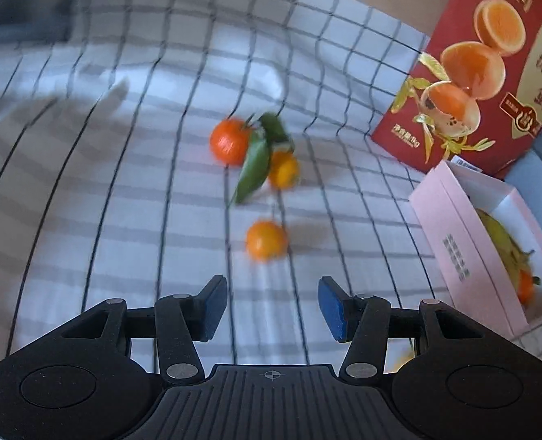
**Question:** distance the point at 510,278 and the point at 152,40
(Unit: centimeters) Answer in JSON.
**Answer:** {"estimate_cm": 42.6}

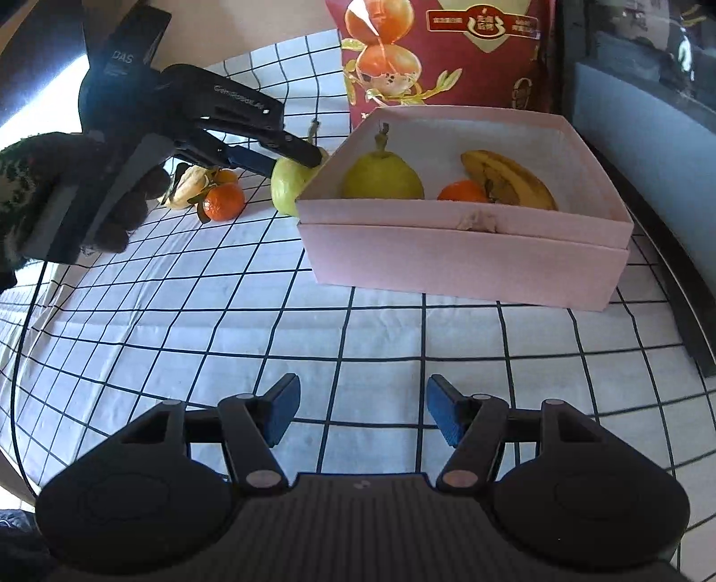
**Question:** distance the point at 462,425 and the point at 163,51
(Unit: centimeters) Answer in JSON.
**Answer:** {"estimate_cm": 65.0}

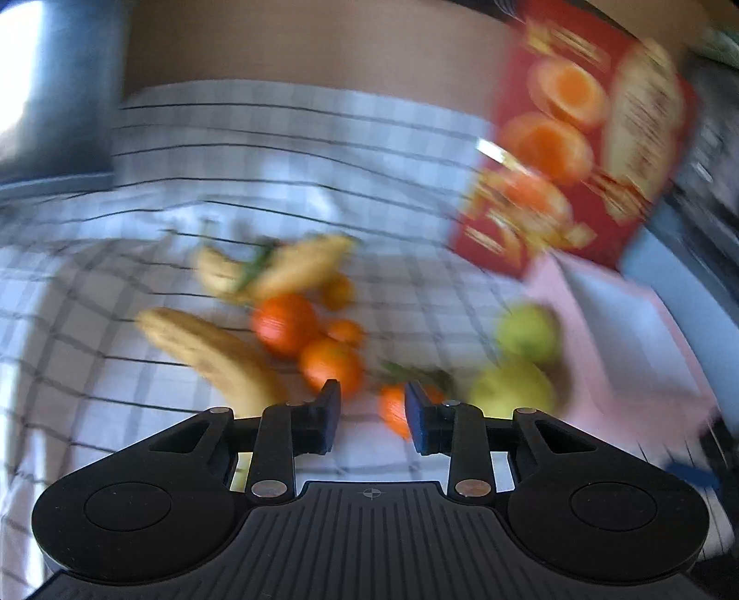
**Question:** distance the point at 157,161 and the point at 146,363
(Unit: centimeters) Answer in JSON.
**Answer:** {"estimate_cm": 22.8}

